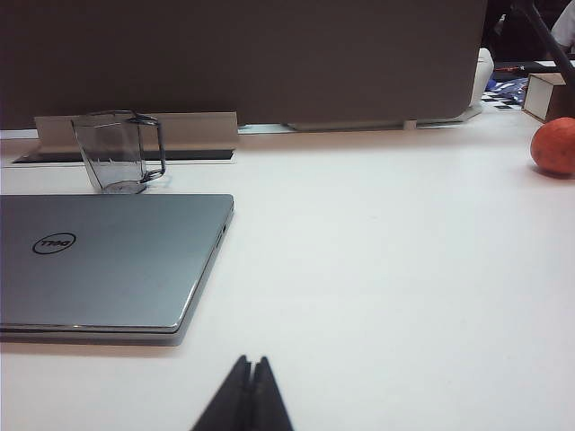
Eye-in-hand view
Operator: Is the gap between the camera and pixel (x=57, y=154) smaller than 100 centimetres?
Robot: Yes
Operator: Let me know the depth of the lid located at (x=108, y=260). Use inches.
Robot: 15.1 inches
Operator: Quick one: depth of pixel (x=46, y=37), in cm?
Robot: 69.5 centimetres
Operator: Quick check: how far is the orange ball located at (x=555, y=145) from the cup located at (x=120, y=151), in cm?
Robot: 56.5 centimetres
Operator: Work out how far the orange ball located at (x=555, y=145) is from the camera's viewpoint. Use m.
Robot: 0.541 metres
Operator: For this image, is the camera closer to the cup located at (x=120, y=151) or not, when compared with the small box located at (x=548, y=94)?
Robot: Yes
